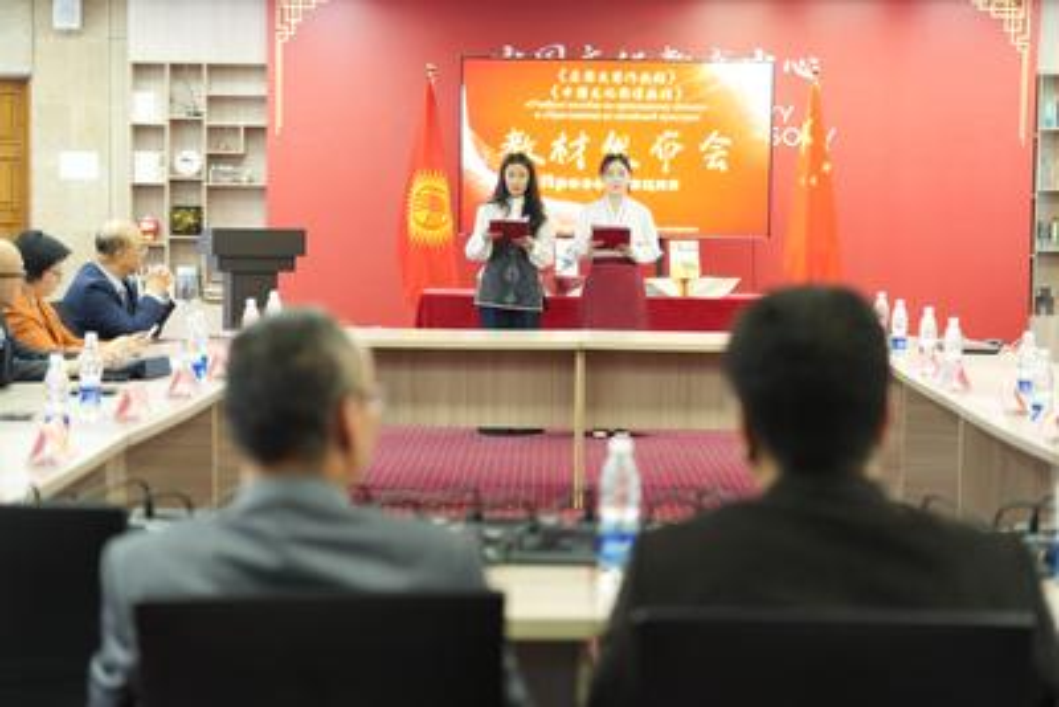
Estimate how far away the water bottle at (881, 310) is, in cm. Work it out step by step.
Endpoints: (880, 290), (887, 330)
True span: about 17.7 cm
Span in the image = sqrt((887 - 880)^2 + (330 - 290)^2) = 41 px
Focal length: about 2060 px
Distance = focal length * true span / span in the image = 2060 * 17.7 / 41 = 889.3 cm
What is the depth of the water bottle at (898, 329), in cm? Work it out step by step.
Endpoints: (901, 298), (897, 353)
True span: about 21.9 cm
Span in the image = sqrt((901 - 897)^2 + (353 - 298)^2) = 55 px
Distance = focal length * true span / span in the image = 2060 * 21.9 / 55 = 820.3 cm
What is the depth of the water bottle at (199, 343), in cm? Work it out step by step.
Endpoints: (196, 304), (198, 381)
True span: about 25.3 cm
Span in the image = sqrt((198 - 196)^2 + (381 - 304)^2) = 77 px
Distance = focal length * true span / span in the image = 2060 * 25.3 / 77 = 676.9 cm
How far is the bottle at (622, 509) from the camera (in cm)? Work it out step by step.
Endpoints: (619, 433), (619, 569)
True span: about 21.5 cm
Span in the image = 569 - 433 = 136 px
Distance = focal length * true span / span in the image = 2060 * 21.5 / 136 = 325.7 cm
